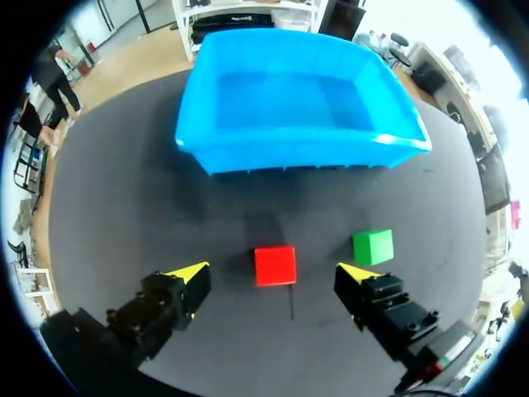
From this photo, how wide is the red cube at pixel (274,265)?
3.0 cm or so.
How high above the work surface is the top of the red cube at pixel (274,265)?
It reaches 2.8 cm.
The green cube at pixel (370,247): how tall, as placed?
Its top is 2.9 cm up.
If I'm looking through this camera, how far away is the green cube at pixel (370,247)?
About 13.3 cm from the camera.
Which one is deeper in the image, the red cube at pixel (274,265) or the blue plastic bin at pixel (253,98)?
The blue plastic bin, by depth.
